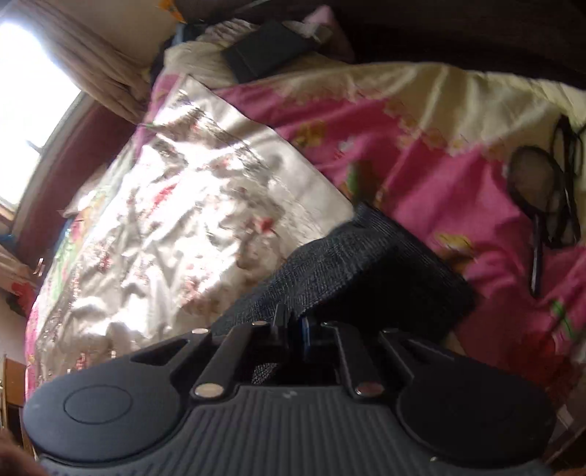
the surface at <82, 149> camera distance (millimeters)	1560
distance camera to the surface at <104, 350> (millimeters)	437
deeper of the surface at <62, 187> and the surface at <346, 28>	surface at <62, 187>
front-most of the surface at <483, 218>, the surface at <126, 174>	surface at <483, 218>
camera range to the surface at <441, 87> (millimeters)	217
